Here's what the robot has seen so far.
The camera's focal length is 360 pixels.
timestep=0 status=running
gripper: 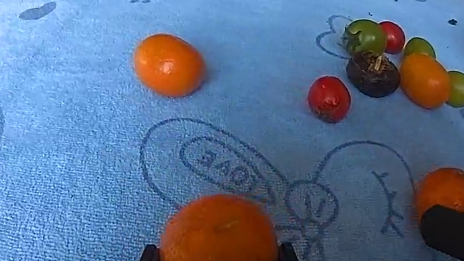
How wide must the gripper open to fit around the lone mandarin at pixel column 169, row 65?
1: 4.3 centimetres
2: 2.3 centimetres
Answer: 1
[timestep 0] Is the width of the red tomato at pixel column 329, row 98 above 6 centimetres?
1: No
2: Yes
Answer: 1
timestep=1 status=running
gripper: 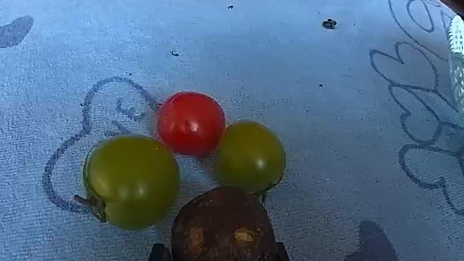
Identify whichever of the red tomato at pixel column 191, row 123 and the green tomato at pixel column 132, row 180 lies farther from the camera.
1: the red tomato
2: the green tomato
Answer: 1
